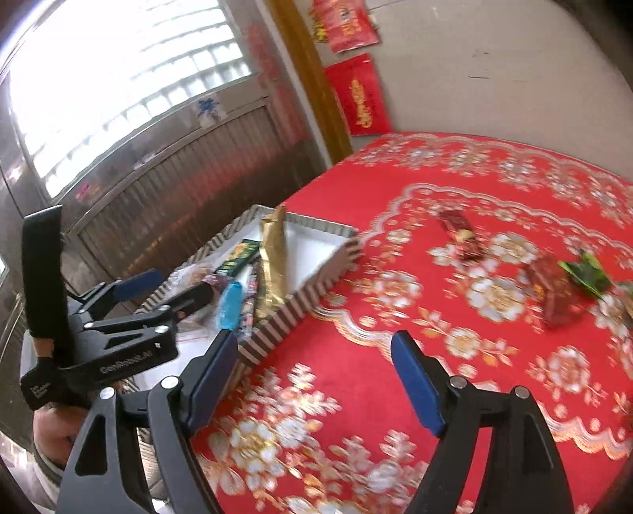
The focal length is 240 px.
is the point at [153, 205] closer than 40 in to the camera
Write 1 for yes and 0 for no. 1
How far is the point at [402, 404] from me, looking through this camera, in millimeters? It's 152 mm away.
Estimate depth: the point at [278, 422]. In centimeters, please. The camera is 17.2 cm from the point at [278, 422].
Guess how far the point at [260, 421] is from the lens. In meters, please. Estimated at 0.177 m.
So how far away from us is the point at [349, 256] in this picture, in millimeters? 264 mm.
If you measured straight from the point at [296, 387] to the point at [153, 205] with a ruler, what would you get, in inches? My estimate is 20.4 in.
